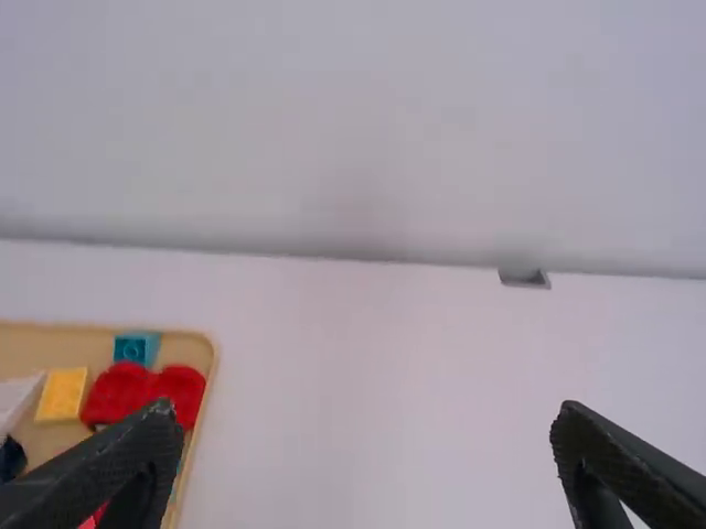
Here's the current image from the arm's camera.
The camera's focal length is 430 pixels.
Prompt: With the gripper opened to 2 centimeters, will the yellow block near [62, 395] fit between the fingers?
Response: no

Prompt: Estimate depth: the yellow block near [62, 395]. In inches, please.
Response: 14.8 inches

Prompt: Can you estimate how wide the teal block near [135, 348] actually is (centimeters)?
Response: 2.8 centimeters

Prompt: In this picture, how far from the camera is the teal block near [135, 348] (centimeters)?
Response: 41.0 centimeters

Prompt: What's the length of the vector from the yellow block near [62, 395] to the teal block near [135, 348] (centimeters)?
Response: 6.8 centimeters

